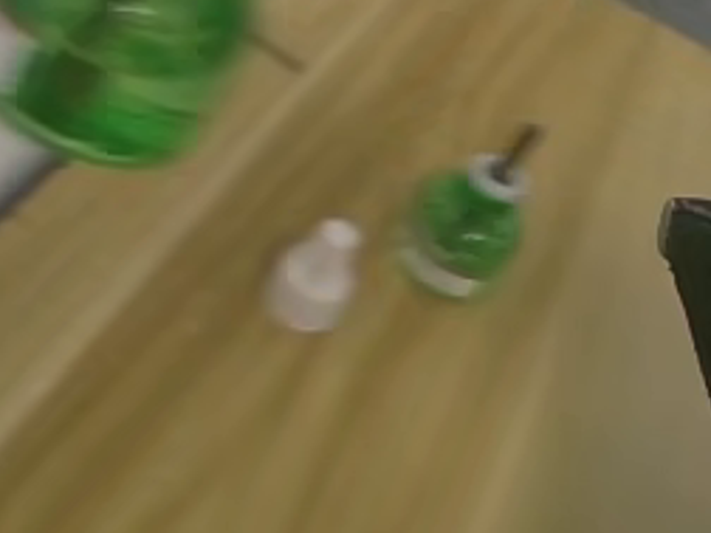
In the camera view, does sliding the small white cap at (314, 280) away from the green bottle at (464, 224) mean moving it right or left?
left
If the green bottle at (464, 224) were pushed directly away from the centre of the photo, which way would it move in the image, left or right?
right
